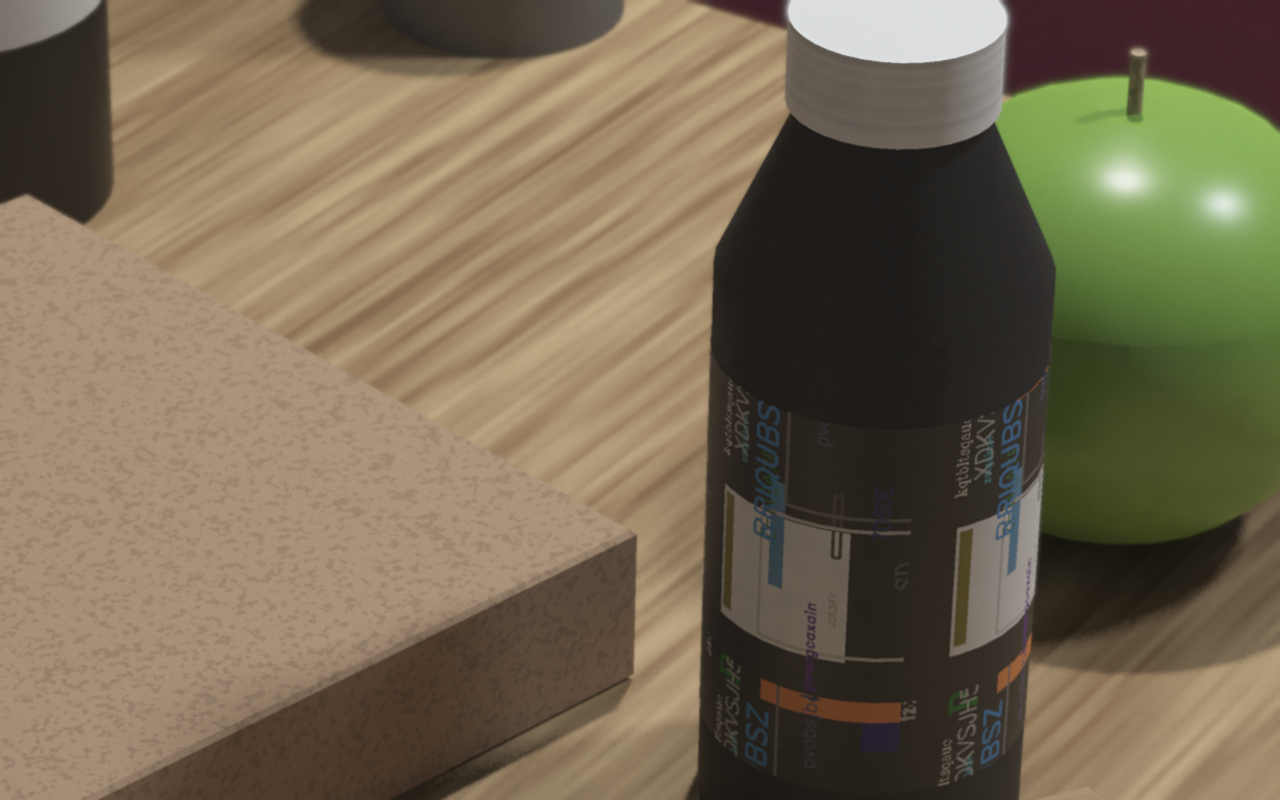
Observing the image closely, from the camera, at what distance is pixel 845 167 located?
67.6 cm

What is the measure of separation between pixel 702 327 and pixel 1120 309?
12.1 centimetres

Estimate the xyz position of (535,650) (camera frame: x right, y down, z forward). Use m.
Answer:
(-0.016, 0.038, 0.746)

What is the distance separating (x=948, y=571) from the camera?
27.46 inches

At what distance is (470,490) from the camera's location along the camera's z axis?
76.2cm

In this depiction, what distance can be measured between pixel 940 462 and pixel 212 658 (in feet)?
0.368

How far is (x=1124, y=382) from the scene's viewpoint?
2.495 feet

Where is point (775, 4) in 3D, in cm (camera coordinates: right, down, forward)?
(3.8, -11.2, 141.0)

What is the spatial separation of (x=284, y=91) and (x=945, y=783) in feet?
0.897

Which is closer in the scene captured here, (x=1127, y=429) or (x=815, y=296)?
(x=815, y=296)

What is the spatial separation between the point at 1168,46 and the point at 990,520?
2.168 feet

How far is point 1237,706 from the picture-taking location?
2.502ft

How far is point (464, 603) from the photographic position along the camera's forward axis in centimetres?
73.4

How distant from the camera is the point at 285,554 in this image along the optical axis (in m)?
0.745

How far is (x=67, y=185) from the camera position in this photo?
0.883 metres

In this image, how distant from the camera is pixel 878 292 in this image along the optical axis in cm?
67.6

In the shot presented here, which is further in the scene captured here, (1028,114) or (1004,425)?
(1028,114)

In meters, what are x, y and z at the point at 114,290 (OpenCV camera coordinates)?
(-0.086, -0.018, 0.814)

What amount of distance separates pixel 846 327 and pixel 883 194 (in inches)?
0.74

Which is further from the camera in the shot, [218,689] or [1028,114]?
[1028,114]

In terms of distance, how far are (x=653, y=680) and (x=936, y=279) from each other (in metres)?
0.114
